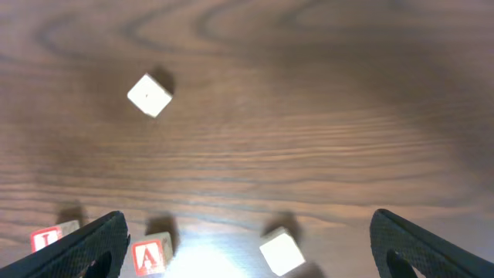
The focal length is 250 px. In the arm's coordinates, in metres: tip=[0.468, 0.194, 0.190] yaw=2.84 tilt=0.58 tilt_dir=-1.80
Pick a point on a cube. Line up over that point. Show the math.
Cube: pixel (280, 250)
Where the gripper would land: (253, 193)
Offset right in the picture ≈ 0.027 m
Offset up in the picture ≈ -0.054 m
Picture right, in the arm's axes = (cos(yaw), sin(yaw)) = (cos(2.84), sin(2.84)) = (-0.955, 0.297)
Picture up, in the arm's axes = (-sin(yaw), cos(yaw)) = (-0.297, -0.955)
Move = offset right * picture right + offset up * picture up = 0.027 * (-0.955, 0.297) + (-0.054) * (-0.297, -0.955) = (-0.010, 0.060) m
Target = tip + move = (0.468, 0.194) + (-0.010, 0.060) = (0.458, 0.254) m
Length of the move = sqrt((-0.010)^2 + 0.060^2) = 0.061 m
Already lined up (within 0.02 m)? 0.061 >= 0.02, so no
